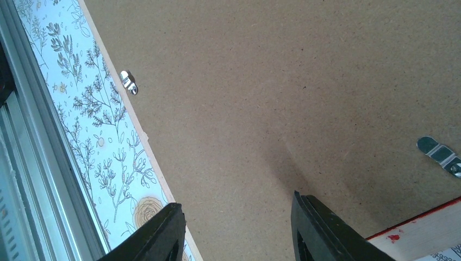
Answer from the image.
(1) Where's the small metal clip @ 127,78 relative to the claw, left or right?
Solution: left
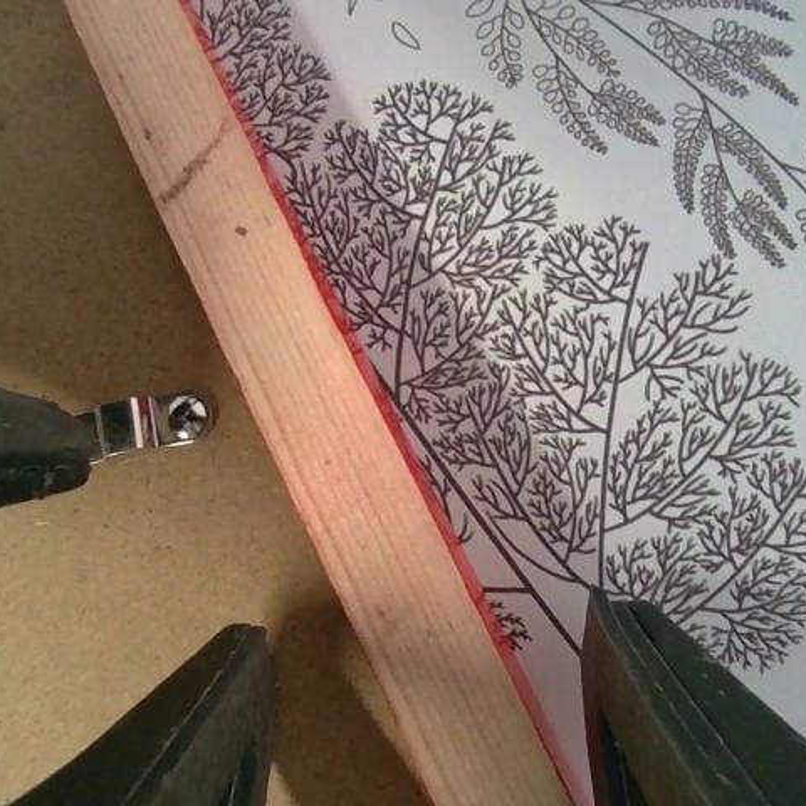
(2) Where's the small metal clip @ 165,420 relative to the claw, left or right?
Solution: left
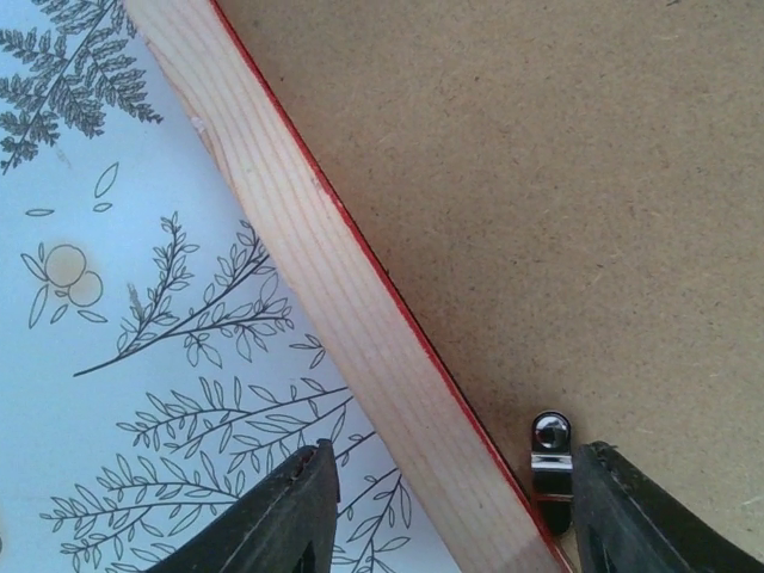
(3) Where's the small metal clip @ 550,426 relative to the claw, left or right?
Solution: right
